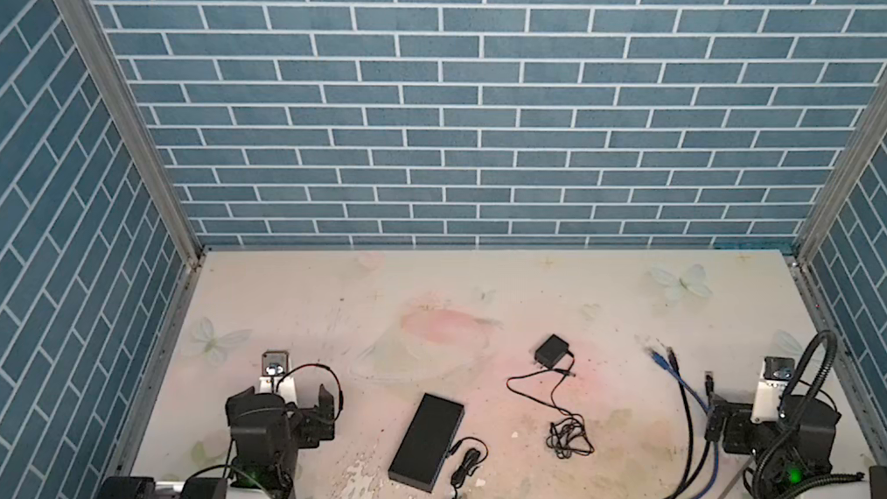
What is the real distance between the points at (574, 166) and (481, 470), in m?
0.55
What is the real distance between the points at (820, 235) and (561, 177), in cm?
53.0
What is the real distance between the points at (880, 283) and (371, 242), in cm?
90.6
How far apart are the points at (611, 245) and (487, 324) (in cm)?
32.5
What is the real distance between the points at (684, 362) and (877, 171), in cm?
45.7
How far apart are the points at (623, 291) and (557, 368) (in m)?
0.22
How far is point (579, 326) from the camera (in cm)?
113.7
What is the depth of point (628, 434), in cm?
99.3
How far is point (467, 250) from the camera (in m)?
1.27
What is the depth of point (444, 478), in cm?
93.7
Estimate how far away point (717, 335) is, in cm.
112.4
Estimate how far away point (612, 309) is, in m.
1.16
